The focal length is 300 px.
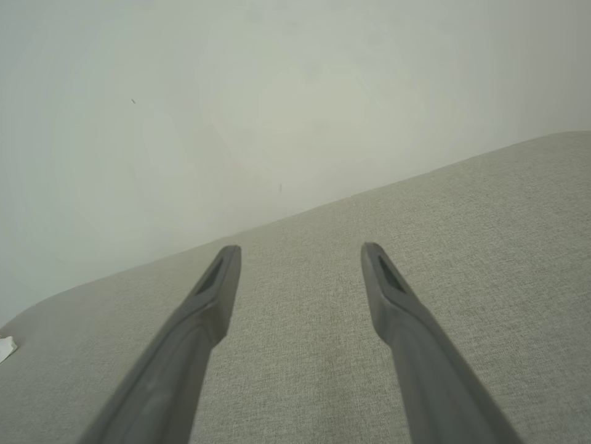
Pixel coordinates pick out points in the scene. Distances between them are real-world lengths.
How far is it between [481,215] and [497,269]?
8.3 centimetres

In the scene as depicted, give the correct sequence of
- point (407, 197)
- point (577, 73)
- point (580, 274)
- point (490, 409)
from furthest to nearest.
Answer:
point (577, 73) → point (407, 197) → point (580, 274) → point (490, 409)

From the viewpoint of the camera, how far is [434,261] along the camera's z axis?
0.835ft

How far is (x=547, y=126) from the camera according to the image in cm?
53.3

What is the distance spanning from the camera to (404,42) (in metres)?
0.509

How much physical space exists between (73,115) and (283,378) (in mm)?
662

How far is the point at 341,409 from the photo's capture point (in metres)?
0.179

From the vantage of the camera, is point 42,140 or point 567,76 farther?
point 42,140

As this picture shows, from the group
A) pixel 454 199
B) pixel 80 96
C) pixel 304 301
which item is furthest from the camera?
pixel 80 96

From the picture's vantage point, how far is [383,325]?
0.272 ft

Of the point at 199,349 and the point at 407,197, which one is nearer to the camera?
the point at 199,349

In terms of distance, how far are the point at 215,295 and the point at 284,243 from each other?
305mm

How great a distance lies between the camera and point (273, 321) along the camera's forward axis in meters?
0.266

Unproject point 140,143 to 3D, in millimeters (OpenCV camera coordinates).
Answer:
(-305, -153, 624)

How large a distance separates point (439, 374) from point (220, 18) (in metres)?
0.611

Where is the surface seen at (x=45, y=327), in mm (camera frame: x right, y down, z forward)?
(-376, 159, 453)

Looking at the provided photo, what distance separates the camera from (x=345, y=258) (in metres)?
0.306

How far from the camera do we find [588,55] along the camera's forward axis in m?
0.481

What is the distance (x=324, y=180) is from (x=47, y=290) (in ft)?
2.581

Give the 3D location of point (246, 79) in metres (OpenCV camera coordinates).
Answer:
(-0.085, -0.250, 0.558)

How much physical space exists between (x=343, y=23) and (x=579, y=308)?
514 mm

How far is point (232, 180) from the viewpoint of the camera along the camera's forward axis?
2.089 ft
